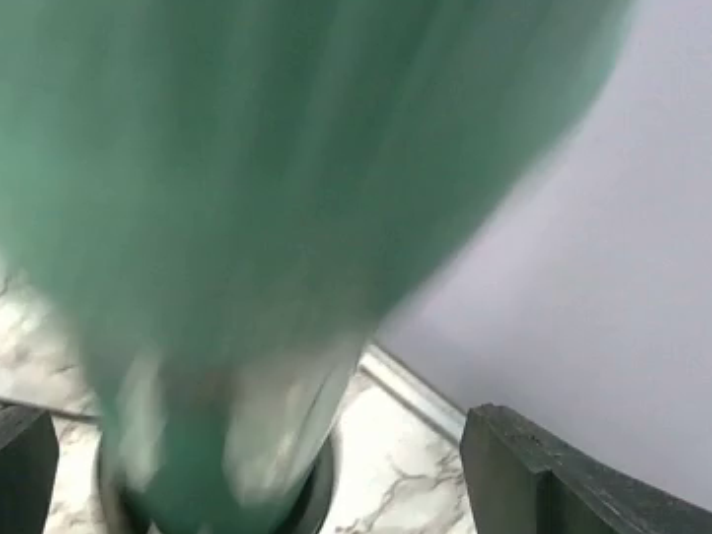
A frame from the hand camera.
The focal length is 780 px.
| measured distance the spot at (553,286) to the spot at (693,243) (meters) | 0.084 |
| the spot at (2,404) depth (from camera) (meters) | 0.452 |
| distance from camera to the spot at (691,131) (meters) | 0.297 |
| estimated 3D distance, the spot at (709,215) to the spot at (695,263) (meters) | 0.027 |
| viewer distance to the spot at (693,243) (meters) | 0.331 |
